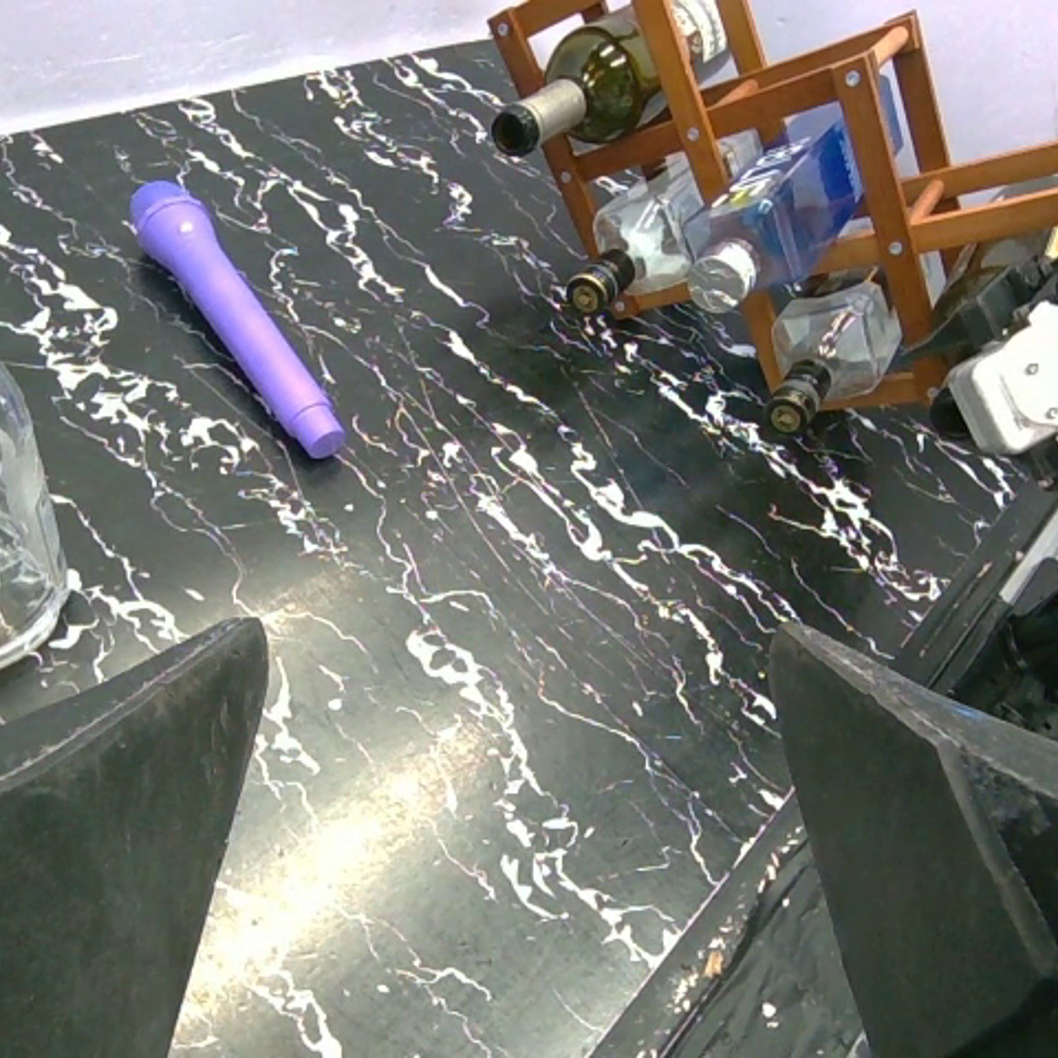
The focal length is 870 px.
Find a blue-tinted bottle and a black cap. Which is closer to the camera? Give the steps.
Blue-tinted bottle: at (768, 232), depth ≈ 49.5 cm
Black cap: at (605, 276), depth ≈ 55.9 cm
Compare the depths: 49.5 < 55.9
Closer to the camera: blue-tinted bottle
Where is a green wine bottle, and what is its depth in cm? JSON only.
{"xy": [600, 76], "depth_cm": 55.5}
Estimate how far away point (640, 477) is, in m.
0.586
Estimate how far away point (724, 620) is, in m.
0.531
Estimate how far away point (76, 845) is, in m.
0.086
